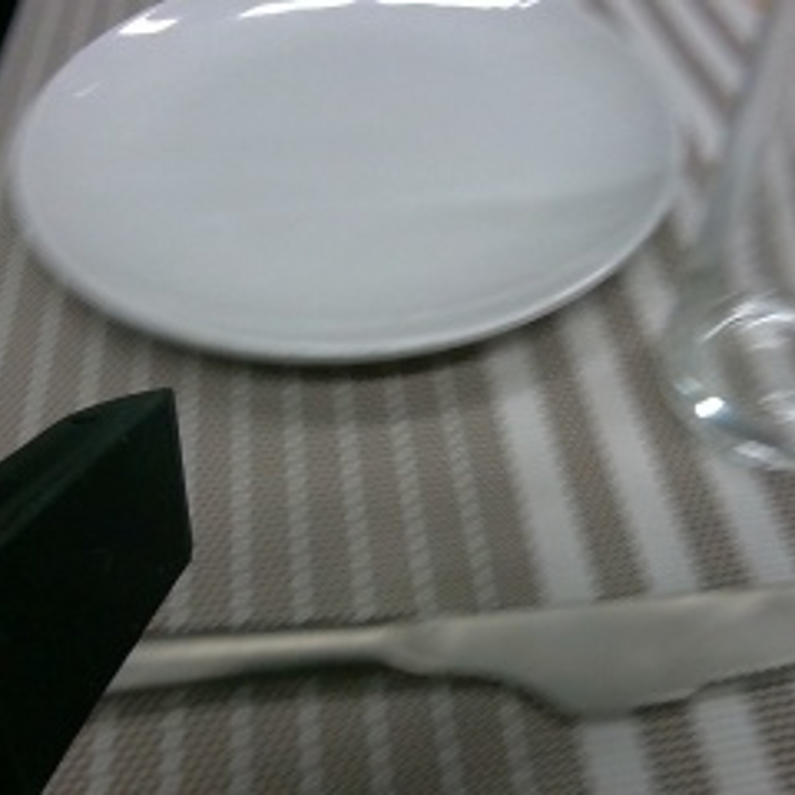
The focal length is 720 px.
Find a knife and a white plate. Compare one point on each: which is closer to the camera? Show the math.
Knife: pixel (604, 657), depth ≈ 14.5 cm
White plate: pixel (332, 180), depth ≈ 23.4 cm
Compare the depths: 14.5 < 23.4
Closer to the camera: knife
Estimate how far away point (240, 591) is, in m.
0.157
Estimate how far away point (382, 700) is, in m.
0.144
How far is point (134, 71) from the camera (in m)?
0.255
